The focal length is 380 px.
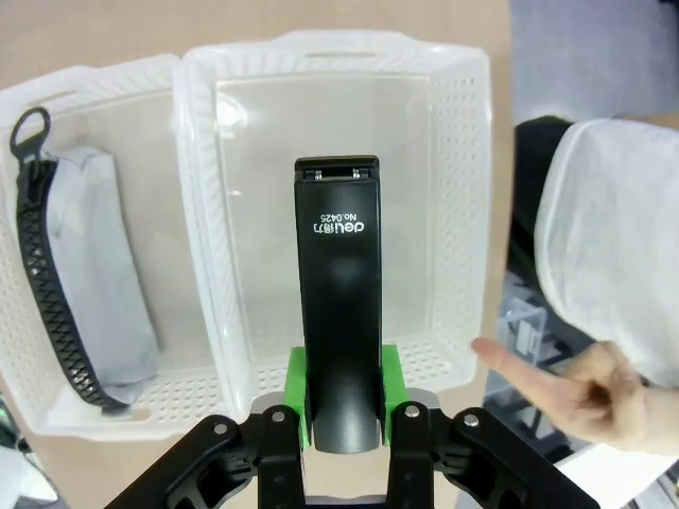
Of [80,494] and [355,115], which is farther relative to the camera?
[80,494]

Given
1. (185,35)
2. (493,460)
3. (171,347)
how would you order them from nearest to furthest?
(493,460)
(185,35)
(171,347)

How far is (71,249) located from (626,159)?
56.6 cm

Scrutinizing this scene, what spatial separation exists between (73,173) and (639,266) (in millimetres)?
547

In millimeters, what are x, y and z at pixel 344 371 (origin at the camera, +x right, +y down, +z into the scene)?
(1, 41, 138)

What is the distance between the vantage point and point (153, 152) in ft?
0.91

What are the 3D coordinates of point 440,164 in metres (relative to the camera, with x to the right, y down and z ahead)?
(0.088, -0.085, 0.325)

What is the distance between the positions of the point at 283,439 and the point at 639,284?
441 millimetres

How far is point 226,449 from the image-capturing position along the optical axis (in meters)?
0.10

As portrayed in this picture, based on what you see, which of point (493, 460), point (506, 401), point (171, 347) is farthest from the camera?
point (506, 401)

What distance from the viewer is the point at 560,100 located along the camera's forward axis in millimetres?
1284

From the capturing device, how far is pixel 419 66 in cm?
27.8

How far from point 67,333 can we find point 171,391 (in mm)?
134

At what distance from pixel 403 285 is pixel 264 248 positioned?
0.449 feet

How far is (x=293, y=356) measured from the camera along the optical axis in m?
0.15

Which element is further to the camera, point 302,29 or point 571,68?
point 571,68

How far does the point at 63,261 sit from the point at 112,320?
7.9 centimetres

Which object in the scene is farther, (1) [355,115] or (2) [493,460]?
(1) [355,115]

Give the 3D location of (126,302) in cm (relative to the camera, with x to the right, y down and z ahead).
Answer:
(-18.3, 3.5, 29.3)

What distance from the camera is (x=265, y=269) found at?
0.33 m

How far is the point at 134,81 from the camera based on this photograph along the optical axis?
0.22m

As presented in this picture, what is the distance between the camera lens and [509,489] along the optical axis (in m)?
0.09

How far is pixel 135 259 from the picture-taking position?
11.89 inches
